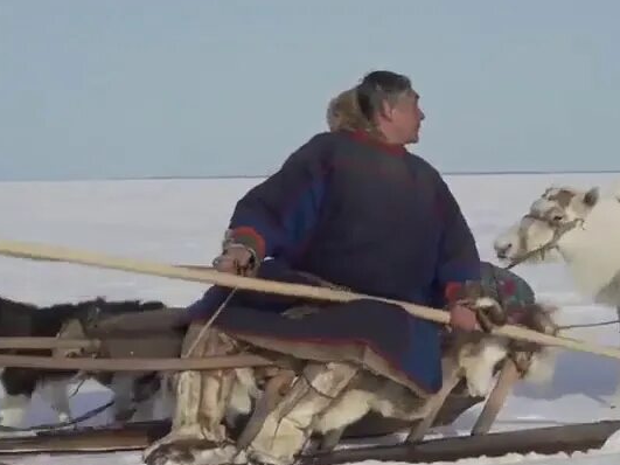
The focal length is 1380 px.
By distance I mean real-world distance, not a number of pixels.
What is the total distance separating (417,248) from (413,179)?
1.02 feet

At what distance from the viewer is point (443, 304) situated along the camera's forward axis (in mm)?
6231

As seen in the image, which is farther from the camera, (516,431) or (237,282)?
(516,431)

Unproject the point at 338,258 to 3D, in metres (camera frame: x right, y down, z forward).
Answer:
(0.12, 0.11, 6.02)

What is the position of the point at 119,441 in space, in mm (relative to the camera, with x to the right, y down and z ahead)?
(-902, 992, 6672)

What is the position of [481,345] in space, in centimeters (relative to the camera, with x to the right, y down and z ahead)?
(79, 52, 633)

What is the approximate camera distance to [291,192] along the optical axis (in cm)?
583

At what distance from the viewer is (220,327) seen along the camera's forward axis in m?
5.91

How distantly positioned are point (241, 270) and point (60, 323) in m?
2.21

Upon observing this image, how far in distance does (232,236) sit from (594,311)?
10.1 metres

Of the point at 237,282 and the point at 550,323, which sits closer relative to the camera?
the point at 237,282

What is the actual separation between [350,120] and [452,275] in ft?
2.76

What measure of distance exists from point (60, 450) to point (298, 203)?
1.75 metres

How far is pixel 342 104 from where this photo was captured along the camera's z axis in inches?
239

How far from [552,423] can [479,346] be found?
6.17 feet

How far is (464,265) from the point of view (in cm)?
622

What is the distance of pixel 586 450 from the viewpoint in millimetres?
6589

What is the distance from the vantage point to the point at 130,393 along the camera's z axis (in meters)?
7.53

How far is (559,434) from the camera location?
21.5 ft

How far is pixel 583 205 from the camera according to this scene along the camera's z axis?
32.0 feet
